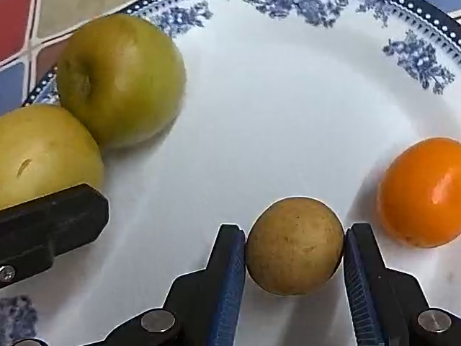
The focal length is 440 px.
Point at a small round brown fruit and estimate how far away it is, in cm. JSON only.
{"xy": [295, 246], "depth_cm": 10.8}
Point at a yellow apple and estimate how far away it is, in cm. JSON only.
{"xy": [29, 163], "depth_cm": 11.5}
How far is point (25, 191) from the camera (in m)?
0.11
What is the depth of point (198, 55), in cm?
18.4
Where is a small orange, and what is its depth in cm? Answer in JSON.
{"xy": [432, 192], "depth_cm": 12.0}
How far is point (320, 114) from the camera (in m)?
0.16
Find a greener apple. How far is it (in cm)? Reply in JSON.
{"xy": [122, 80], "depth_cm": 14.2}
